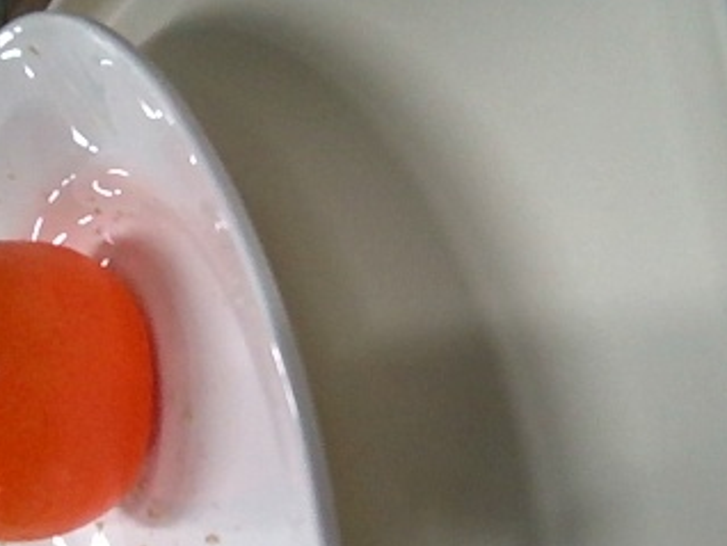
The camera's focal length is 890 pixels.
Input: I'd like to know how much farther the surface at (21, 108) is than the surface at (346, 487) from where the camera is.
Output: 4.6 centimetres
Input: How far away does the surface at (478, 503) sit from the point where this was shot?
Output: 14.0 centimetres
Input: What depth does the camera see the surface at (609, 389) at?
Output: 12.4 centimetres
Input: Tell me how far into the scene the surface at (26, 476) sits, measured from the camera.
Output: 18.4 centimetres
